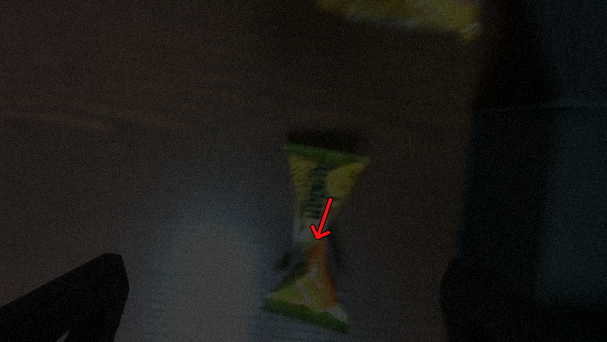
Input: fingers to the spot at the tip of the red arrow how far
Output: ~12.1 cm
